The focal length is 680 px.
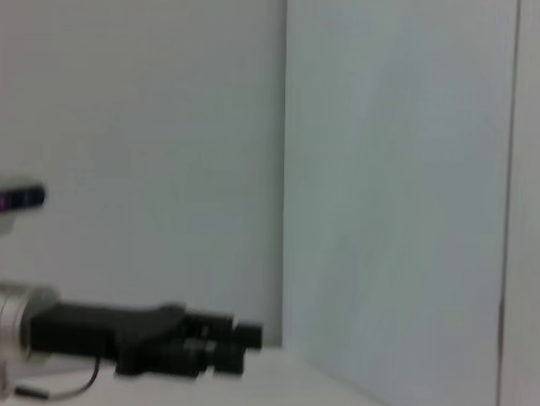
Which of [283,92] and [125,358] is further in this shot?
[283,92]

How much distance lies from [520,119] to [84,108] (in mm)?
491

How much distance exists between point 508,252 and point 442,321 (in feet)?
0.381

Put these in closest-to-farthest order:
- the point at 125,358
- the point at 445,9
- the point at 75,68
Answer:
the point at 125,358, the point at 445,9, the point at 75,68

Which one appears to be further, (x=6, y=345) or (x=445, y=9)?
(x=445, y=9)

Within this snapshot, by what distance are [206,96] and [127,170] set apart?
5.42 inches

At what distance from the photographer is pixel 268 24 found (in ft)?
2.957

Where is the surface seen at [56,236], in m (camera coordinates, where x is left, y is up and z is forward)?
(0.254, -0.040, 0.824)

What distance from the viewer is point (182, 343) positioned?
44.8 cm

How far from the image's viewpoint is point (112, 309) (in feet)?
1.566

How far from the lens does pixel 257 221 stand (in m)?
0.941

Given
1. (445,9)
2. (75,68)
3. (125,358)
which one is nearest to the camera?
(125,358)

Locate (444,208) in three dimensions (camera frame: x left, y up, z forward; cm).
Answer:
(-16.8, -0.5, 65.9)

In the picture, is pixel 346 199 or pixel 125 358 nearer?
pixel 125 358

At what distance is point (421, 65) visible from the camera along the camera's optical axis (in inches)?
26.71

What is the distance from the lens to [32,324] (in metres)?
0.460

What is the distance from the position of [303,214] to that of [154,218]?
193 millimetres

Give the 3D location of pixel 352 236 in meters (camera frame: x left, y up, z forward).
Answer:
(-0.097, -0.039, 0.800)

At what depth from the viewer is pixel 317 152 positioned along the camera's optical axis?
2.820ft

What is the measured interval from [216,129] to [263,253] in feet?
0.609

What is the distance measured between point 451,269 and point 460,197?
7.0 cm

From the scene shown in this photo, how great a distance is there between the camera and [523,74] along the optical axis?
56.7cm

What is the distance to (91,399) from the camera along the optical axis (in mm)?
771
